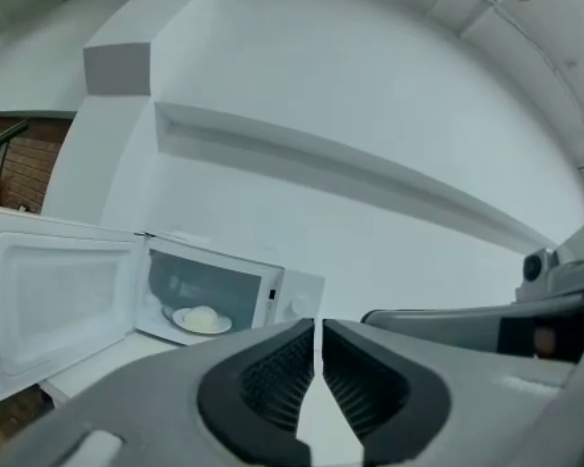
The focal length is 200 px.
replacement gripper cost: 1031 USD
1. I want to know how far the surface at column 481, row 282 is from the camera. Round it.
~35 inches
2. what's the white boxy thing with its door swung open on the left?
It's a microwave.
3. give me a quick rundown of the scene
A gripper with dark ribbed finger pads is in the foreground, facing a plain white wall with a long recessed ledge. Lower left there's an open appliance with a pale rounded item on a dish inside. A bit of brick shows at the far left edge.
4. Is the surface at column 456, row 208 nearer to the camera than the plate at pixel column 220, row 324, or the other way round?
the plate at pixel column 220, row 324
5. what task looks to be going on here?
Loading or unloading a microwave
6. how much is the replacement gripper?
1031 USD
